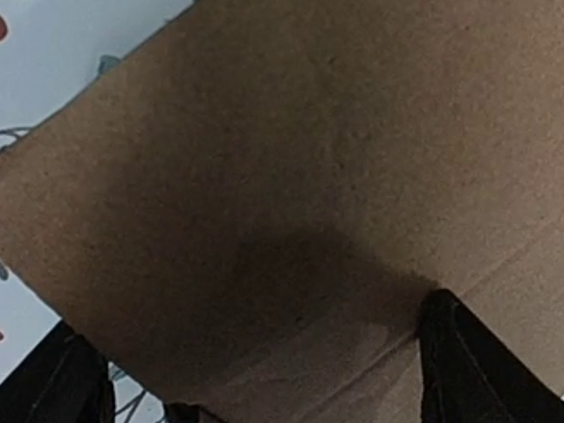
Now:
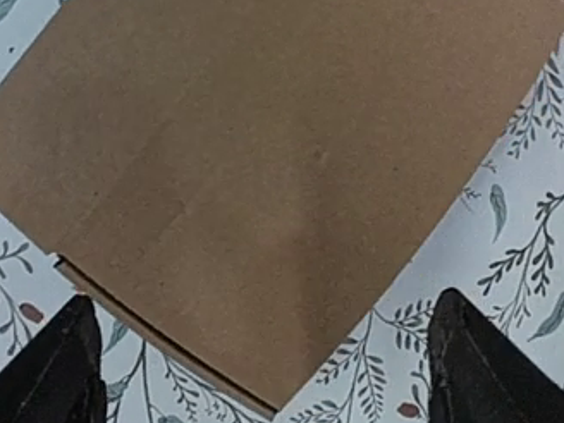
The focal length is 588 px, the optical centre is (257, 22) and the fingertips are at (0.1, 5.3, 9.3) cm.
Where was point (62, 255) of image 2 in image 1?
[199, 405]
